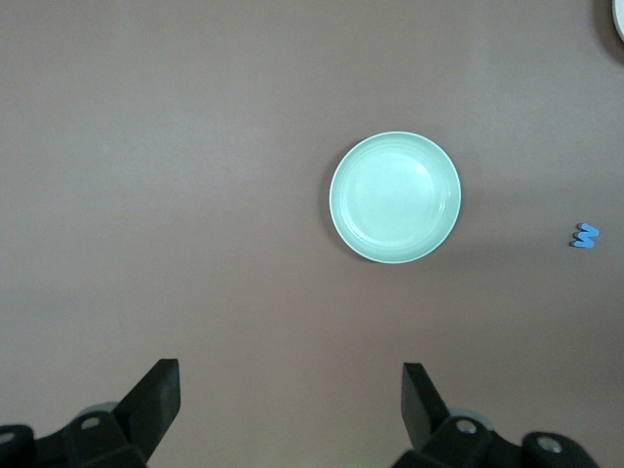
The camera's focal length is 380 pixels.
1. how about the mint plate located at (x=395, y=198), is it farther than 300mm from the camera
yes
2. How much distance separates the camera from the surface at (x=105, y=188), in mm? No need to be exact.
~591mm
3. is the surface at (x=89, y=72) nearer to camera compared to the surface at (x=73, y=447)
no
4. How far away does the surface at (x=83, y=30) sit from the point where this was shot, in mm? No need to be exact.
~552mm
